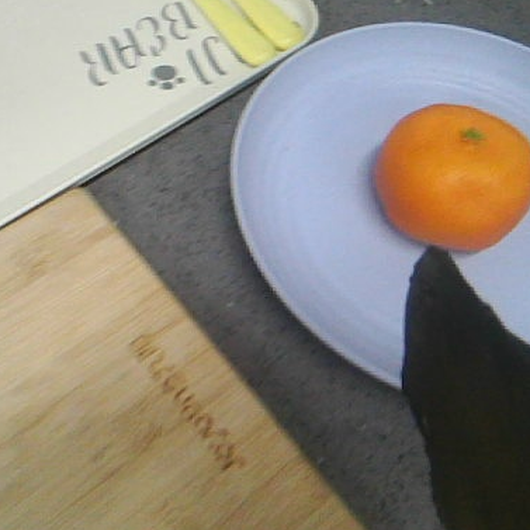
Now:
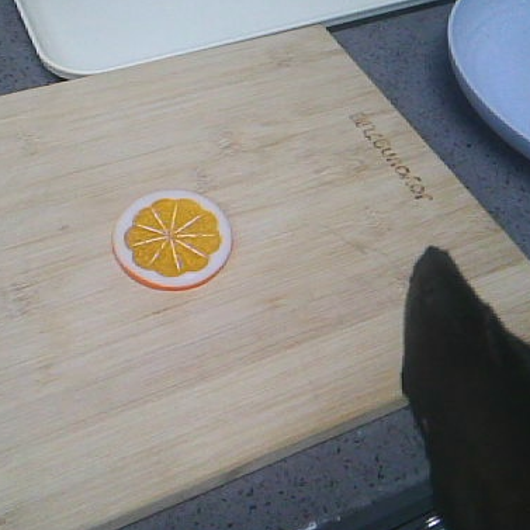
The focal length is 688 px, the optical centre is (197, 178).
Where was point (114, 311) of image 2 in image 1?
out of view
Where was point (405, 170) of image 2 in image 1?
[207, 422]
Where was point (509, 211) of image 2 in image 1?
[338, 428]
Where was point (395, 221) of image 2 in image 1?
[203, 519]
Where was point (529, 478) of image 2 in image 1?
on the gripper
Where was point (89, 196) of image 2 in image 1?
out of view
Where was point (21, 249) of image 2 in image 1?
out of view
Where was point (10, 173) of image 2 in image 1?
out of view
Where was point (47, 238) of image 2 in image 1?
out of view
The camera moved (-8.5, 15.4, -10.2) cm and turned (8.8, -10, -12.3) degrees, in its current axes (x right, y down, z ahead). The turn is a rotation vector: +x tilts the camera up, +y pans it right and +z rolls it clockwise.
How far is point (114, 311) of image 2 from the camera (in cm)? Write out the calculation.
Same point in image 1: out of view, so can't triangulate
Depth ≈ 30.7 cm
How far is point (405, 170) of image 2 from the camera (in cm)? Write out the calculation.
Same point in image 1: (207, 422)
Lens distortion: small
Without the rotation = (207, 422) rotated by (-8.8, 10, 12.3) degrees = (264, 562)
Parallax in y = 562 − 170 = 392 px
Pixels from centre = 562 − 178 = 384 px
Depth = (focal length × move down − pixels from centre × move ahead) ÷ parallax = (688 × 15.4 − 384 × (-10.2)) ÷ 392 = (10595.2 − (-3916.8)) ÷ 392 = 14512 ÷ 392 = 37.0 cm
